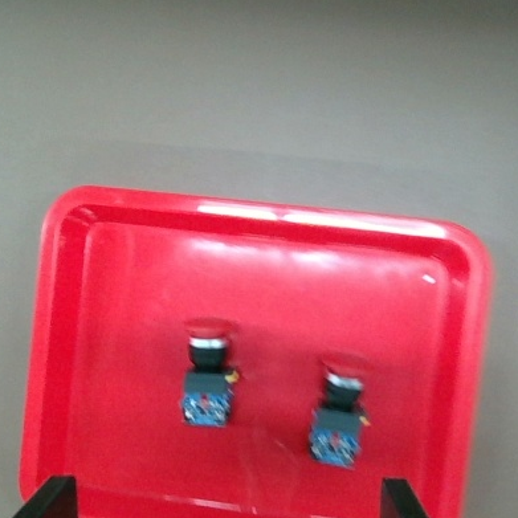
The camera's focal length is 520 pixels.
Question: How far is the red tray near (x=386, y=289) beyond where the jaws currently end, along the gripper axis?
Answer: 23.3 centimetres

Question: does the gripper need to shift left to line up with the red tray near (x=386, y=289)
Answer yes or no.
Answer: no

